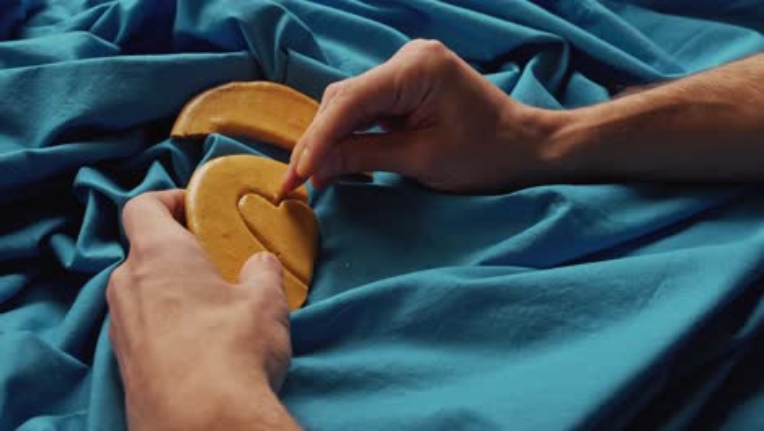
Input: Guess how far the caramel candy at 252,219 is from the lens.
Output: 26.4 inches.
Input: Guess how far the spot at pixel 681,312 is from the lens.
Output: 24.0 inches.
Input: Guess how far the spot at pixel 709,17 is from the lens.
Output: 34.4 inches.
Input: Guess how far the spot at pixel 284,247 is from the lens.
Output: 26.4 inches.
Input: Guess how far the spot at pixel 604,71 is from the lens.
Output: 32.7 inches.
